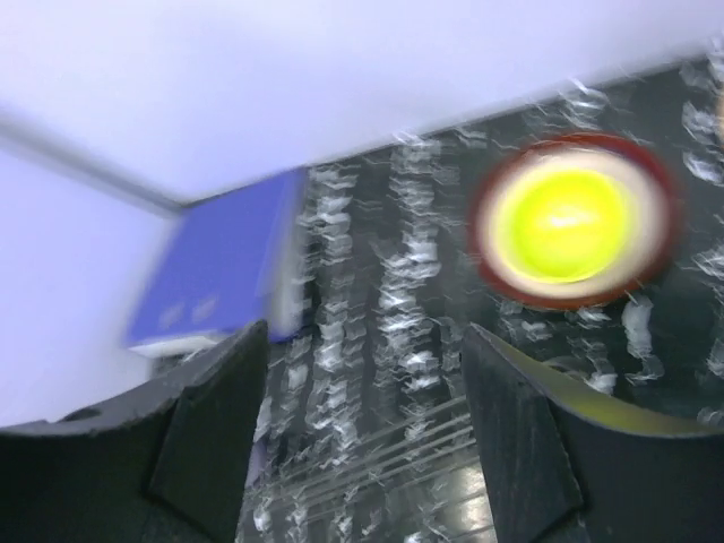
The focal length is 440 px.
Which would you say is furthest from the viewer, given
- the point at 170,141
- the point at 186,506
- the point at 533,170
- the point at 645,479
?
the point at 170,141

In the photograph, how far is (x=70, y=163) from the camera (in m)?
0.72

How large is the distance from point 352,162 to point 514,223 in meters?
0.29

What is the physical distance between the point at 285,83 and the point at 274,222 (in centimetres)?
20.2

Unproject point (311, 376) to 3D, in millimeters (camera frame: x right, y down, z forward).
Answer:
(-73, 134, 594)

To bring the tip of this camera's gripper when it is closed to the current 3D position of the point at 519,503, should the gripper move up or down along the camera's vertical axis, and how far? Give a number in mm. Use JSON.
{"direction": "down", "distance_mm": 28}

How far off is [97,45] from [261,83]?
18.6 cm

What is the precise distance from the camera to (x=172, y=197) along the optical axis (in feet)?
2.81

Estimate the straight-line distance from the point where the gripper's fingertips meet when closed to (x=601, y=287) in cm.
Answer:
35.5

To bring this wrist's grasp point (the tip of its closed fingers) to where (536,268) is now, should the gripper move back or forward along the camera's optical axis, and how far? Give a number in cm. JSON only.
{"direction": "forward", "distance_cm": 30.2}

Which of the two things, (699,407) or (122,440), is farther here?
(699,407)

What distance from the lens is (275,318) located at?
0.61m

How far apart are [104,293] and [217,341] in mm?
269

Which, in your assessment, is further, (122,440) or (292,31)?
(292,31)

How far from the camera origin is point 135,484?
6.8 centimetres

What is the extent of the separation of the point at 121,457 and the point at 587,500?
68mm

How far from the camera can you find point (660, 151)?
1.444 ft

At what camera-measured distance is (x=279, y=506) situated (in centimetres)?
56.0

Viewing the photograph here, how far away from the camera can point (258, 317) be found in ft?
1.90

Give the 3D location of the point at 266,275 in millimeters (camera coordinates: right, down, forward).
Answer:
(-137, -1, 607)

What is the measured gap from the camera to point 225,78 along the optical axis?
0.54m

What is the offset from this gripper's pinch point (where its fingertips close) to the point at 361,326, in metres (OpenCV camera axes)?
(-0.005, 0.045, 0.425)

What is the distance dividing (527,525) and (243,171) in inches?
29.26

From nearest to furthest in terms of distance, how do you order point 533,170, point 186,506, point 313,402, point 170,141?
1. point 186,506
2. point 533,170
3. point 313,402
4. point 170,141

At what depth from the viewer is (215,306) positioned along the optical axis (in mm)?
638

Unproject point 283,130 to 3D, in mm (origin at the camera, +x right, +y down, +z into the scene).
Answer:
(-120, -210, 637)

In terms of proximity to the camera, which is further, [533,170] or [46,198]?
[46,198]
